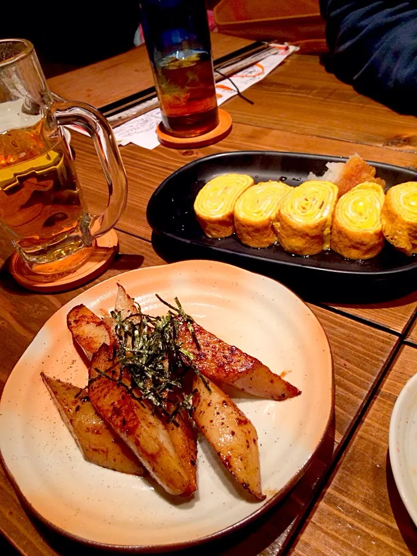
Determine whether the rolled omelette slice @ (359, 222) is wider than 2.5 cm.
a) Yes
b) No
a)
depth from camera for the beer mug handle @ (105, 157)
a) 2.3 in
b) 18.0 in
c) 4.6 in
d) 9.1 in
b)
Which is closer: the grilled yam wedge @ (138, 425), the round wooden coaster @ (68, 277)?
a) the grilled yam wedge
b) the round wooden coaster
a)
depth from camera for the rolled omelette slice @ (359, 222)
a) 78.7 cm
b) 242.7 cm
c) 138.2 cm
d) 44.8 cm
d)
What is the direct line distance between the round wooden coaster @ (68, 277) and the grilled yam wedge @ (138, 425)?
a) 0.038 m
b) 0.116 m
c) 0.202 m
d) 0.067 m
c)
